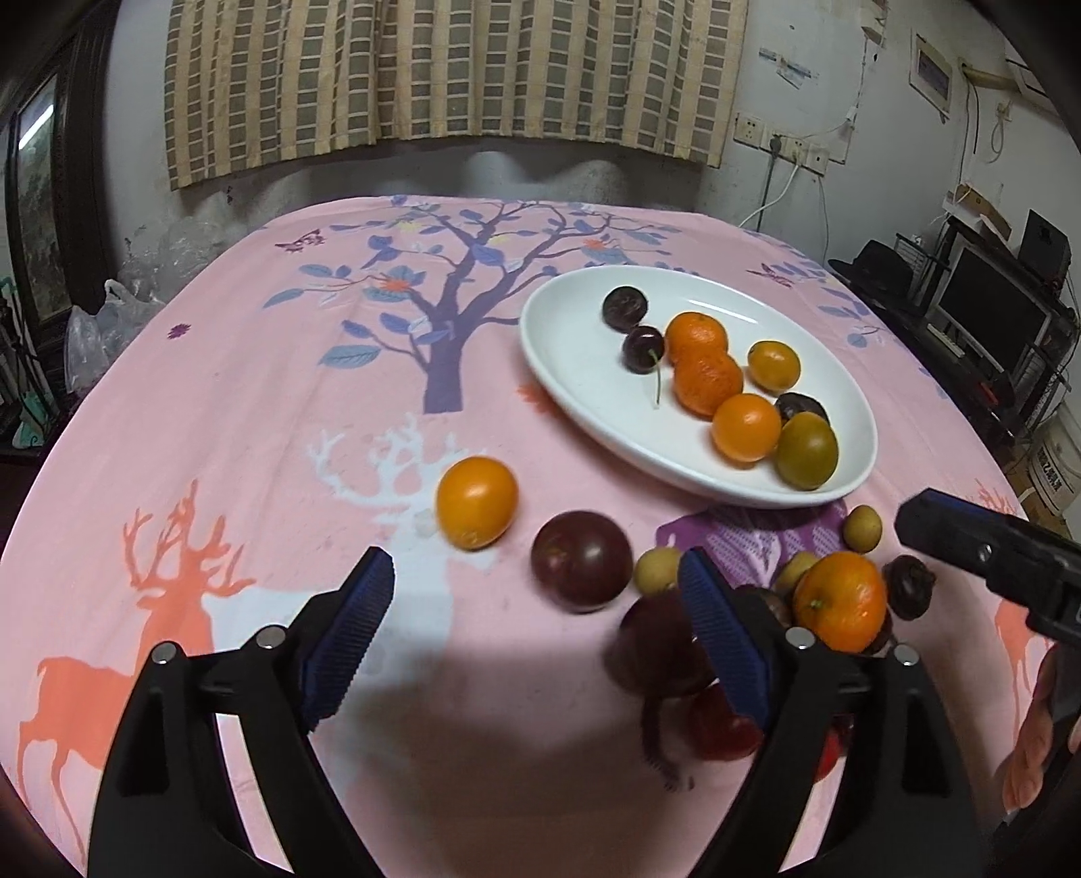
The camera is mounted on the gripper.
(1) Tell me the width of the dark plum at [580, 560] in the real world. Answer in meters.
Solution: around 0.04 m
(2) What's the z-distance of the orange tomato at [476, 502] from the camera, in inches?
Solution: around 6 in
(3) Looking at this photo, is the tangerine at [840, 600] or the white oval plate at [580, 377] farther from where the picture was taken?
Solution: the white oval plate
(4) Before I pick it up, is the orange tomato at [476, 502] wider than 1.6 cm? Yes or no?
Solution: yes
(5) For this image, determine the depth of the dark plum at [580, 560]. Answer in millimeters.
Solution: around 142 mm
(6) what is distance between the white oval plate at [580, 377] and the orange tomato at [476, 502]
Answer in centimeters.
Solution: around 12 cm
